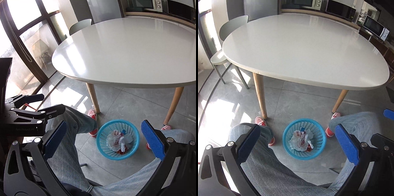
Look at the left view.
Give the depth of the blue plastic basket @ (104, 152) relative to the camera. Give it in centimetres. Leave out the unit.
51.5
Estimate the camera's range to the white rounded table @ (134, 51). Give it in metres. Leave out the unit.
0.180
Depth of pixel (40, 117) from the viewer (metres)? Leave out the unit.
0.108
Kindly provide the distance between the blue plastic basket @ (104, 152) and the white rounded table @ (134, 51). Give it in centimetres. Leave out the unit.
56.3
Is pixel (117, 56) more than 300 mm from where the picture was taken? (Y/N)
N.
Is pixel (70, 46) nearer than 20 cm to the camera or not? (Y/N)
N.
